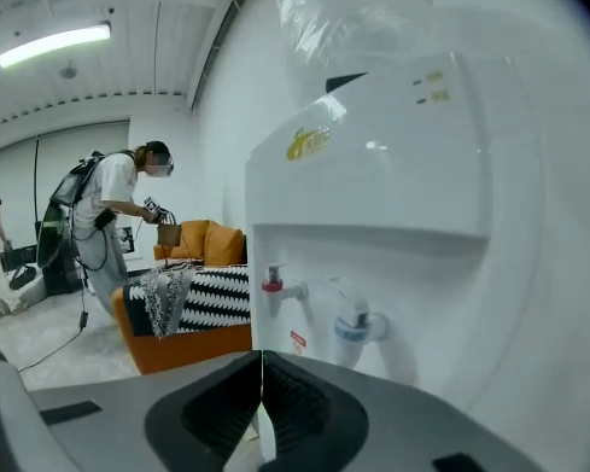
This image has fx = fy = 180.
- How far away does the red tap at (275,285) sit from the point where this was shot?
- 196mm
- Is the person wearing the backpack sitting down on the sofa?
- No, the person with the backpack is standing.
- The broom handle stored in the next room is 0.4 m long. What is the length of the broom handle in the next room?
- The broom handle is 0.4 m long.
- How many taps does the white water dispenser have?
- The dispenser has two taps.
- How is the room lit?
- Brightly, by a ceiling tube light.
